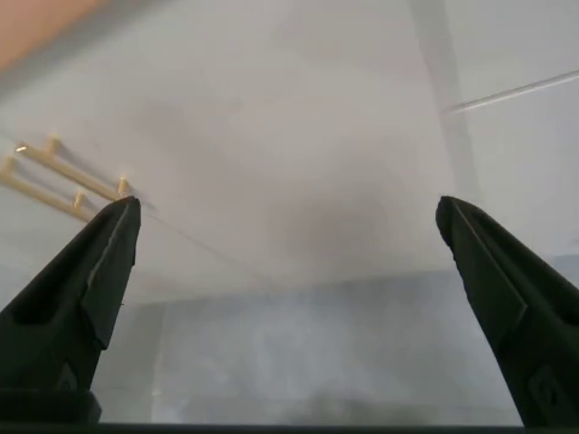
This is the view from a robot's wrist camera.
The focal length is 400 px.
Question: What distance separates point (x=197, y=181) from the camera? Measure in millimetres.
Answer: 507 mm

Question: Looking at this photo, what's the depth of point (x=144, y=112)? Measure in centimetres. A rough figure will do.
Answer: 39 cm

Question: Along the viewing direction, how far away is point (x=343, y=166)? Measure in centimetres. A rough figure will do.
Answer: 48 cm

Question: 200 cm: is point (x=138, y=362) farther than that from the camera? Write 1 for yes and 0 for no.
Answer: 0

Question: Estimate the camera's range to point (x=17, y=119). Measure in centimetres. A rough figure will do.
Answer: 40 cm

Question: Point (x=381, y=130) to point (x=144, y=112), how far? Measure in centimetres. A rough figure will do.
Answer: 25 cm

